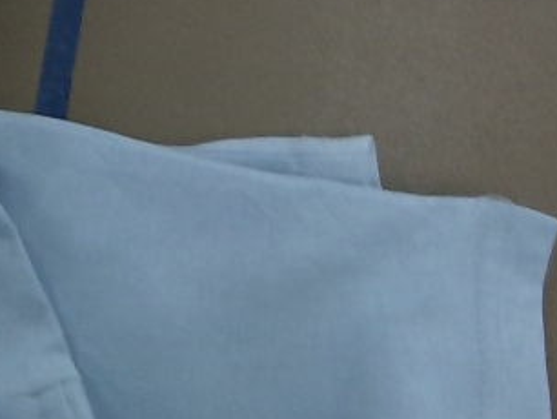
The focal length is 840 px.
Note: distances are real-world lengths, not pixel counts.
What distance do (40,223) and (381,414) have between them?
107mm

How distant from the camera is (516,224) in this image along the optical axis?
25.6cm

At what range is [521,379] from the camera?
9.59 inches

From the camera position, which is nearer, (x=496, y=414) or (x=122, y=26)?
(x=496, y=414)

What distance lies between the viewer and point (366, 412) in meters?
0.23

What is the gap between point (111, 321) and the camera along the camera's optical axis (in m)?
0.23

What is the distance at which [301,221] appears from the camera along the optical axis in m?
0.25

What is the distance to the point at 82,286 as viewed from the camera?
234 mm

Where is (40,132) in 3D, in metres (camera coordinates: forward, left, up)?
(0.235, 0.068, 0.022)

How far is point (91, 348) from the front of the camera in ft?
0.75

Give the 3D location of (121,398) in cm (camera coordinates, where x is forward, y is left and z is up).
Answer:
(22.7, 4.2, -5.1)

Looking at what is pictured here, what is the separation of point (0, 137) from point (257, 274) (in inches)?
3.28

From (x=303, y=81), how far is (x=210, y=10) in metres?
0.04

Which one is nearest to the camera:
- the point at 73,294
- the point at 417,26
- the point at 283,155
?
the point at 73,294

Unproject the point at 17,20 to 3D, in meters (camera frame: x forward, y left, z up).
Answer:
(0.258, 0.083, 0.060)

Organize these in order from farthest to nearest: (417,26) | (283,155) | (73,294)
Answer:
(417,26) → (283,155) → (73,294)

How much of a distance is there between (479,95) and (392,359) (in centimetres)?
8.9

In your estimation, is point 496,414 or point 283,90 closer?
point 496,414

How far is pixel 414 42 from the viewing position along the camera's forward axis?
0.899ft

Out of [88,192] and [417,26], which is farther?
[417,26]

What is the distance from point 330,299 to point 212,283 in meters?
0.03

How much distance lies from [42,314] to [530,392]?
13.6cm

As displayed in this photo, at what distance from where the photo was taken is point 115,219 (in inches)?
9.43
